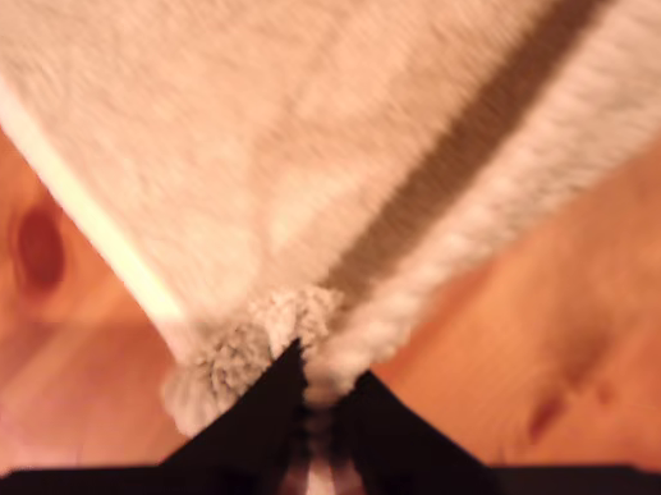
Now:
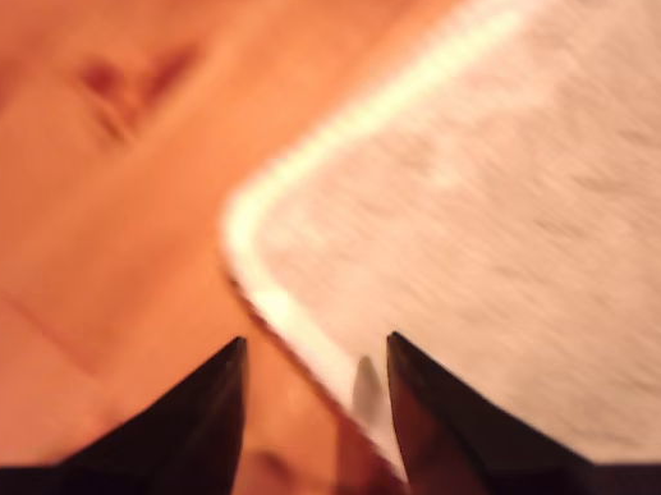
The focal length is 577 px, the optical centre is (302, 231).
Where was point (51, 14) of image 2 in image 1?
out of view
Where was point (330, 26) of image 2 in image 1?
out of view
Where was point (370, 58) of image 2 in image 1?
out of view
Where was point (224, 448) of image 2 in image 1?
on the gripper
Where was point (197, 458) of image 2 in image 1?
on the gripper
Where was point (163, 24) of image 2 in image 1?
out of view
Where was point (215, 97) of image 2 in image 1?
out of view
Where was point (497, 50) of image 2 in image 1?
out of view
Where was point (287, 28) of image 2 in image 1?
out of view
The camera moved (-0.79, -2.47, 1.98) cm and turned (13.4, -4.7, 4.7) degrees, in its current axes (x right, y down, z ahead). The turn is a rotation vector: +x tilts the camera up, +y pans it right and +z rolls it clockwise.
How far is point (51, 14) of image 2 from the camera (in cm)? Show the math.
Match in image 1: out of view, so can't triangulate
Depth ≈ 21.7 cm
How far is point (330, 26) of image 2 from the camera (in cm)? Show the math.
Match in image 1: out of view, so can't triangulate
Depth ≈ 20.4 cm
